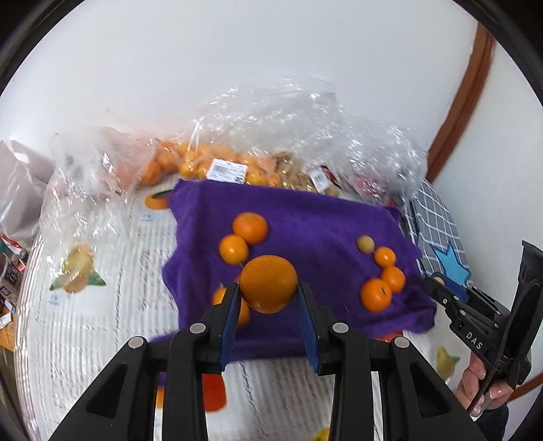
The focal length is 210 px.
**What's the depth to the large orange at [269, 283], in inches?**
4.4 in

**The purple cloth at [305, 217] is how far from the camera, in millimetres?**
313 mm

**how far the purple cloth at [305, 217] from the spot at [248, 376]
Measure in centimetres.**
23.2 cm

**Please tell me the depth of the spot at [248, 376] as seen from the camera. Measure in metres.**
0.164 m

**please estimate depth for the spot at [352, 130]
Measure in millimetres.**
332 mm

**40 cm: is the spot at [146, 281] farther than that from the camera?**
no

